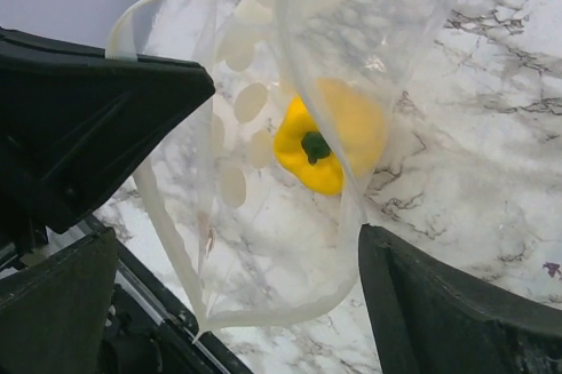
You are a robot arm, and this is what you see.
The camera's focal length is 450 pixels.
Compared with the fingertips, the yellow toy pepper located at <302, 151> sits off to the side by 0.039 meters to the right.
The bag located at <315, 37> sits 0.324 meters from the gripper's fingertips.
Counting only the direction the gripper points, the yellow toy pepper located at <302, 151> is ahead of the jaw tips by 0.141 meters.
